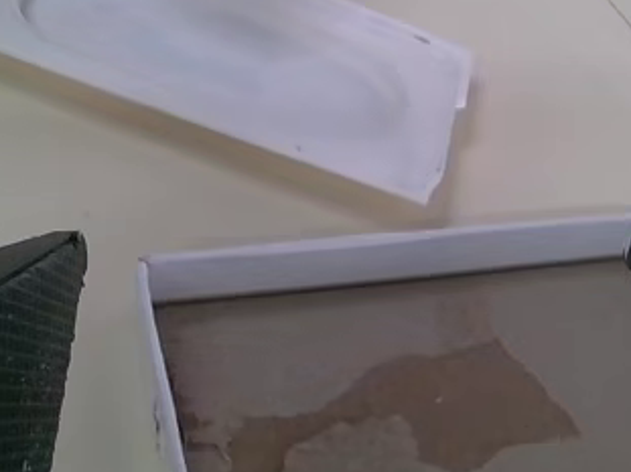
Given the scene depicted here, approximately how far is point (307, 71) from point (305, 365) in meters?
0.110

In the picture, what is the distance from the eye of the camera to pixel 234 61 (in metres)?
0.261

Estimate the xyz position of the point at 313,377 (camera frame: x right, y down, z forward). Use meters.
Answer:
(-0.001, 0.035, 0.199)

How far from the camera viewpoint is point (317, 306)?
0.212m

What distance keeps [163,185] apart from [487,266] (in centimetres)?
9.5

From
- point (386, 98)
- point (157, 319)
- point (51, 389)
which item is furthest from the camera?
point (386, 98)

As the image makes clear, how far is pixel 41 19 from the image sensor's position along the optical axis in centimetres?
24.8

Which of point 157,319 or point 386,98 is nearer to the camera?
point 157,319

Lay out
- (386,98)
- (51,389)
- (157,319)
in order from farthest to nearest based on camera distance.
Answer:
(386,98), (157,319), (51,389)

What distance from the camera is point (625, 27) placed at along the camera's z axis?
0.340 meters

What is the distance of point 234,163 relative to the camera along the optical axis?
23.4 centimetres

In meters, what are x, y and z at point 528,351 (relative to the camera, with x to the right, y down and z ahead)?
(0.057, 0.031, 0.220)

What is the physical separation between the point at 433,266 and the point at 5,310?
0.163 meters

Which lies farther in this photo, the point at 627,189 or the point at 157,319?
the point at 627,189

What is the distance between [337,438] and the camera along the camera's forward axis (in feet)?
0.628

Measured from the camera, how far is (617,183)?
0.272 metres

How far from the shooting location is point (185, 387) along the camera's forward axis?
0.618ft

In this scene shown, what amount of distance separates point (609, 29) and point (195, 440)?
25.3cm

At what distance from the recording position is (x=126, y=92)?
240mm

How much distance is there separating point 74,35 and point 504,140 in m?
0.145

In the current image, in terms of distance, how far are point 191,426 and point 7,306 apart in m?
0.114

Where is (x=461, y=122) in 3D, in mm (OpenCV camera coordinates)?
(49, -39, 271)
